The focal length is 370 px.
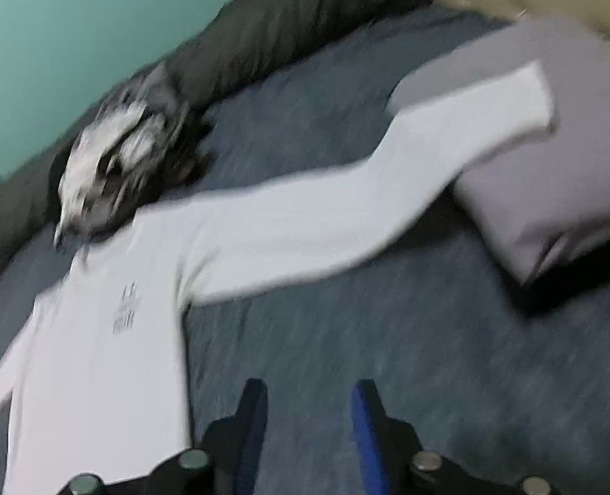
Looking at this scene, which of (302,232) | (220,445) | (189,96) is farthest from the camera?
(189,96)

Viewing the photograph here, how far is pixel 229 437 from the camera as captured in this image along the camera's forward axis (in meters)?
0.083

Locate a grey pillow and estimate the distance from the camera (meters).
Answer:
[609, 173], 0.161 meters

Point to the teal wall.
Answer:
(9, 6)

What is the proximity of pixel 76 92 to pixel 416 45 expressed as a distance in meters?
1.104

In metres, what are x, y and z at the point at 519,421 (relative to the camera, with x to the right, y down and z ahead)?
(0.132, 0.102, 0.179)

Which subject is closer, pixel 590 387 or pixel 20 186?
pixel 590 387

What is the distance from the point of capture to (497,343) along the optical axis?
221 mm

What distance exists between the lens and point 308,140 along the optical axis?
1.820 ft

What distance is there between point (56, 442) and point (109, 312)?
0.211 m

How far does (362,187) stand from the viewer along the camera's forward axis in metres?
0.388

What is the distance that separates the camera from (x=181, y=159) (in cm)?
66.2

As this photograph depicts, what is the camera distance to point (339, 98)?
60.5cm

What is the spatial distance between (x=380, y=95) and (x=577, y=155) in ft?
1.364

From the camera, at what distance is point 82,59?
0.981m

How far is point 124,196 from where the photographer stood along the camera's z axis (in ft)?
2.327

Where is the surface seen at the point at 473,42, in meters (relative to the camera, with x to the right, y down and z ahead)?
(0.186, -0.241, 0.344)

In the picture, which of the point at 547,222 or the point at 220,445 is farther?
the point at 547,222

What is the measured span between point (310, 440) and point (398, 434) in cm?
18.3
